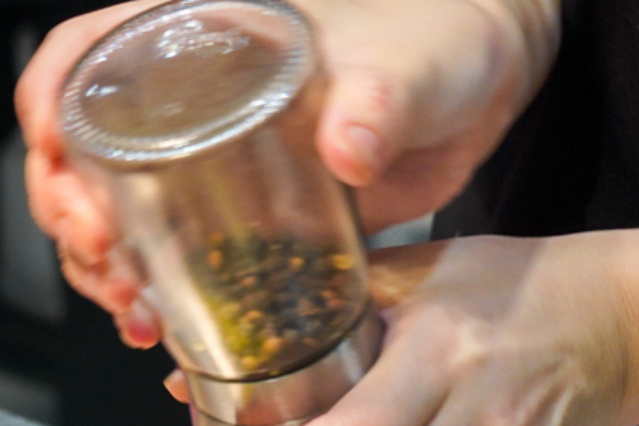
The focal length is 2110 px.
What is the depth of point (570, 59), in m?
0.66
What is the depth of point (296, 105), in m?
0.46
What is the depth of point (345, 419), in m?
0.50
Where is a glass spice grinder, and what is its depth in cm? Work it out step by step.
Pixel: (228, 207)
Edge pixels: (165, 5), (296, 423)
Apparent size = √((296 - 165)² + (423 - 5)²) = 438 px
Physical size ≈ 9.8 cm
Depth = focal length · physical size / apparent size = 2110 · 9.8 / 438 = 47.2 cm
